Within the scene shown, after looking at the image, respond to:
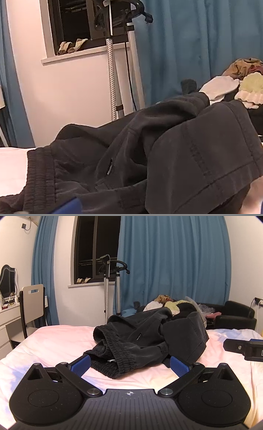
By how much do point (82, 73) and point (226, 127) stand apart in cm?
151.1

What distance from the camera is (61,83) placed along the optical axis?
6.028 feet

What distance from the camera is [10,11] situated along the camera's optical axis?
1807 millimetres

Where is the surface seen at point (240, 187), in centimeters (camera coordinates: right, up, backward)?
(13.5, -10.0, -31.6)

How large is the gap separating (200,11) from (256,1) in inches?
12.44

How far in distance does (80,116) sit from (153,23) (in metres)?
0.788

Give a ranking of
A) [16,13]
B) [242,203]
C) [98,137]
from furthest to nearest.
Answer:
1. [16,13]
2. [98,137]
3. [242,203]

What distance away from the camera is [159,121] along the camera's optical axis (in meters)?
0.464

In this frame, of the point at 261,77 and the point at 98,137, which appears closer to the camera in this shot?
the point at 98,137

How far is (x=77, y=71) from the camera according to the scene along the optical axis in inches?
70.06

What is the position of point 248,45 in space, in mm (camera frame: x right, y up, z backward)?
(623, 347, -1375)

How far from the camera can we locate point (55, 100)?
6.168 ft

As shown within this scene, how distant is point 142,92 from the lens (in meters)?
1.306

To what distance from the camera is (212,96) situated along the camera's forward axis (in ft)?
3.797

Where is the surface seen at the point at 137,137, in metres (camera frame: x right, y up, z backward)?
(0.008, -0.049, -0.441)

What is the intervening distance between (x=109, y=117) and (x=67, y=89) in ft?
1.167

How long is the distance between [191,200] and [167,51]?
49.90 inches

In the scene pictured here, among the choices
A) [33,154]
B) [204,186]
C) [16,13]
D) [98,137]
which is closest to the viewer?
[204,186]

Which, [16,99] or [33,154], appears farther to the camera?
[16,99]

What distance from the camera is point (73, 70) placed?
1.786m

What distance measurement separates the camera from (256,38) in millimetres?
1351

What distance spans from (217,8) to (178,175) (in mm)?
1278

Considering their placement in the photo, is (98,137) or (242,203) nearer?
(242,203)
